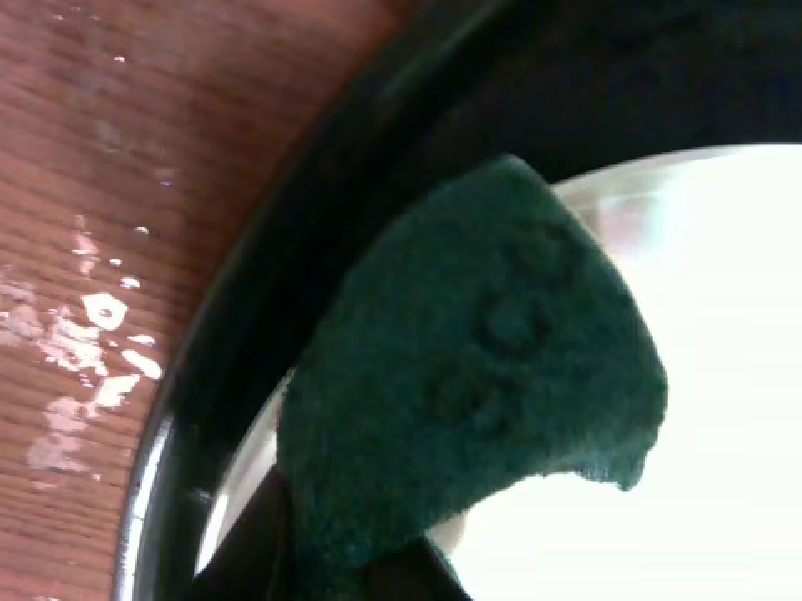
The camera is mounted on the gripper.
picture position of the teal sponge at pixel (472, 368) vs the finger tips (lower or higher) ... higher
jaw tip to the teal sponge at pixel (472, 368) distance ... 3.8 cm
